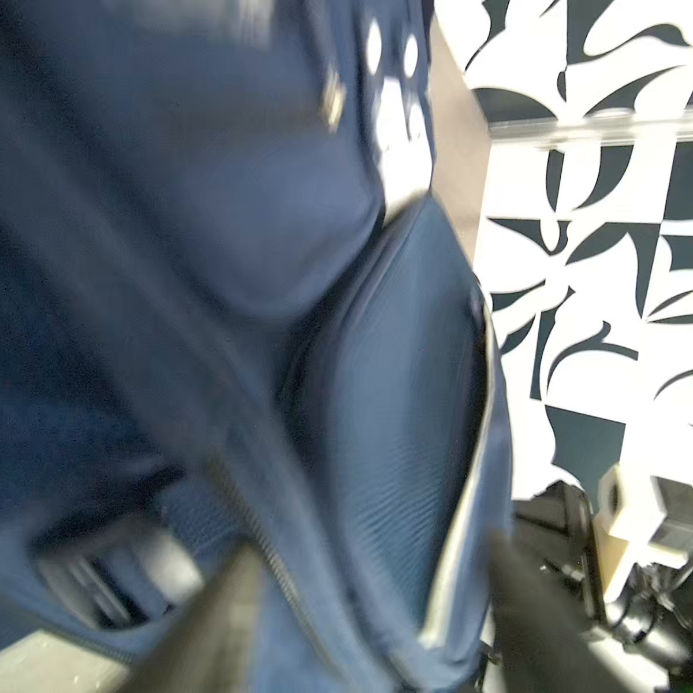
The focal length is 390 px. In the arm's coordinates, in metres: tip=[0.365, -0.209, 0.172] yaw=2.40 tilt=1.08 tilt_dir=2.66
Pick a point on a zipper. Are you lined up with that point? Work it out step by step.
Zipper: pixel (440, 600)
Spot straight below the gripper: (361, 558)
Gap right in the image ≈ 0.055 m
Gap up in the image ≈ -0.060 m
Image right, in the arm's axes = (cos(yaw), sin(yaw)) = (cos(2.40), sin(2.40)) = (-0.737, 0.675)
Image up, in the arm's axes = (-sin(yaw), cos(yaw)) = (-0.675, -0.737)
Move = gap right × image right + gap up × image up = 0.055 × (-0.737, 0.675) + (-0.060) × (-0.675, -0.737) = (0.000, 0.081) m
Target = tip + move = (0.365, -0.209) + (0.000, 0.081) = (0.365, -0.128) m
Length of the move = √(0.000² + 0.081²) = 0.081 m
Lined up (within 0.02 m)? 0.081 ≥ 0.02, so no
